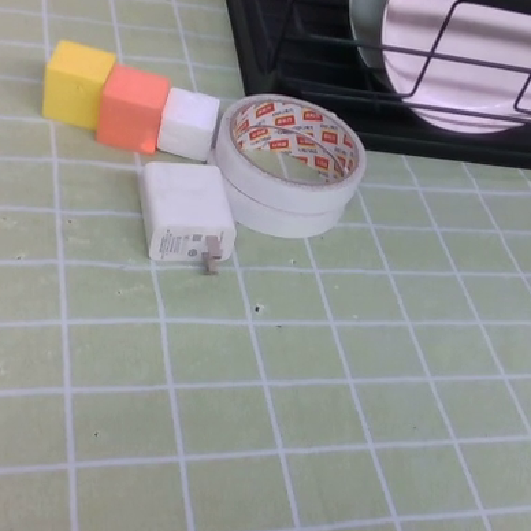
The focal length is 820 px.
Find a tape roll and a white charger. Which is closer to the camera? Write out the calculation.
Tape roll: at (278, 123), depth ≈ 53.8 cm
White charger: at (186, 211), depth ≈ 44.8 cm
Comparison: 44.8 < 53.8
Closer to the camera: white charger
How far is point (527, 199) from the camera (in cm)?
60.2
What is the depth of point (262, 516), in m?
0.367
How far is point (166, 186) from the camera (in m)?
0.457
